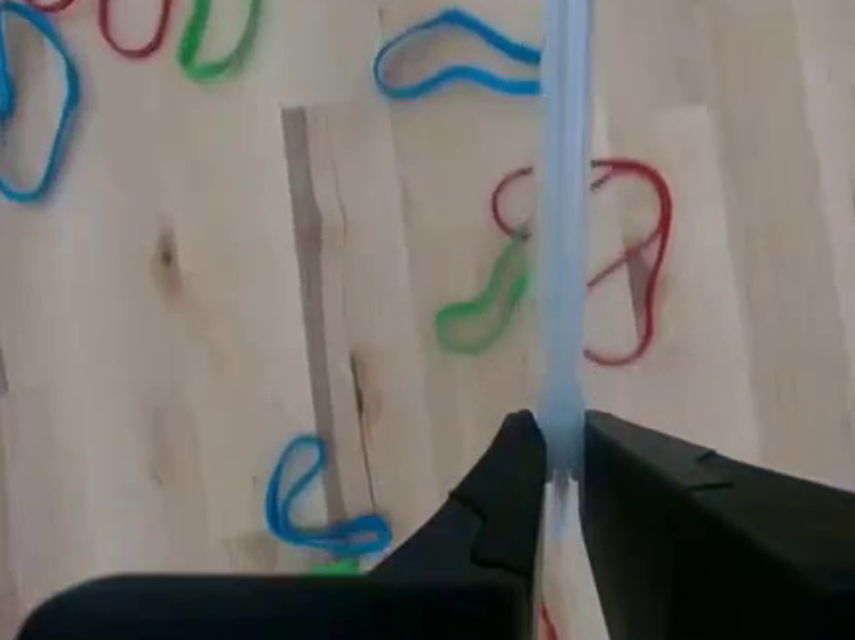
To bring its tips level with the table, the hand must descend 0.146 m.
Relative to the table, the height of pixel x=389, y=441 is 0.000 m.
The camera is 0.255 m above the table.
